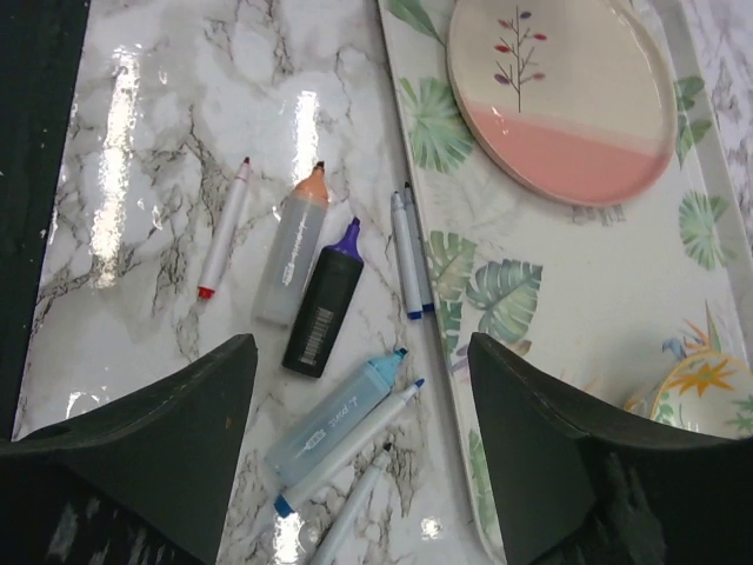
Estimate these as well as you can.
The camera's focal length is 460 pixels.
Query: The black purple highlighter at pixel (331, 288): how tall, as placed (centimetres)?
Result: 1.7 cm
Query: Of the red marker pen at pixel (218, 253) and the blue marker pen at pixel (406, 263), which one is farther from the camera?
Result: the blue marker pen
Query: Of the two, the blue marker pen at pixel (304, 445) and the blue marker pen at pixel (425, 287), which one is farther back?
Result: the blue marker pen at pixel (425, 287)
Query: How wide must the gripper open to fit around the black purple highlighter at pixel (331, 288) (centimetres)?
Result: 2.8 cm
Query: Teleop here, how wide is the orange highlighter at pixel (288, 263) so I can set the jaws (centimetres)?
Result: 2.4 cm
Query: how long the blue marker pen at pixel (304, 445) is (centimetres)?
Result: 9.9 cm
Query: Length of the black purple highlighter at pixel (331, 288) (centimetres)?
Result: 9.9 cm
